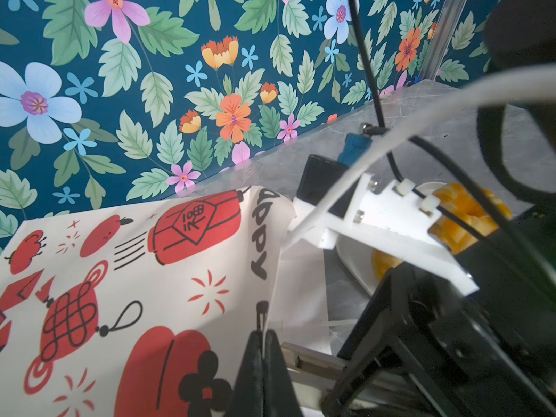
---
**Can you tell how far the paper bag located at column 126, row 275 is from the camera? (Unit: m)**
0.145

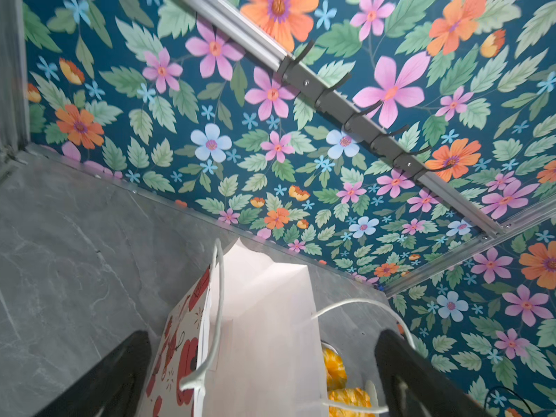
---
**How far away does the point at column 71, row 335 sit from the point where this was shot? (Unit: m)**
0.324

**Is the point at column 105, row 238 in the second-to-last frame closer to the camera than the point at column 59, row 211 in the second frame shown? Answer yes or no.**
yes

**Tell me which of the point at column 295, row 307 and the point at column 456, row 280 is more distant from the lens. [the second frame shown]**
point at column 456, row 280

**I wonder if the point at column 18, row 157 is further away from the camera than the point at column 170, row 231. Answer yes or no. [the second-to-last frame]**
yes

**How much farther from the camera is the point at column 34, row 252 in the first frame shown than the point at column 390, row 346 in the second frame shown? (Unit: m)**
0.106

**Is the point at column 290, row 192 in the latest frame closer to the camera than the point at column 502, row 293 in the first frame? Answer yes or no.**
no

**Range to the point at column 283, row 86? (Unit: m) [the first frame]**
0.452

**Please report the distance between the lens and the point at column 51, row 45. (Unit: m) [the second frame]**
0.371

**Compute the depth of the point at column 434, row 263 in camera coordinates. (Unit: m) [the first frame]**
0.108

